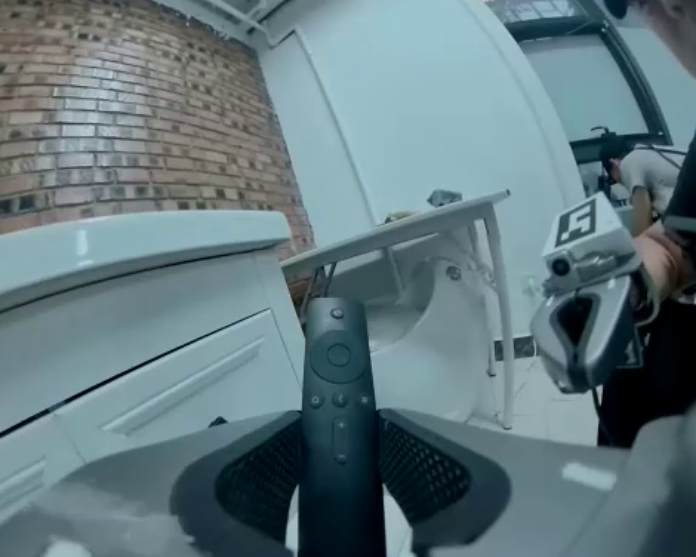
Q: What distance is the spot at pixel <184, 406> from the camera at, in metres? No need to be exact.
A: Maybe 0.18 metres.
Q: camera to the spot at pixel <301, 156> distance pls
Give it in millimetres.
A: 1329 millimetres or so.
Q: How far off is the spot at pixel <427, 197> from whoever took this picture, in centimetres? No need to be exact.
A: Approximately 109 centimetres.
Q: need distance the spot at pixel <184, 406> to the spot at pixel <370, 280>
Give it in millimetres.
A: Roughly 1043 millimetres.
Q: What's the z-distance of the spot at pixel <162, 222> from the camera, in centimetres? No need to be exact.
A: Looks like 19 centimetres.
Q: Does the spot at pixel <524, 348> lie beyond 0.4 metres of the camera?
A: yes
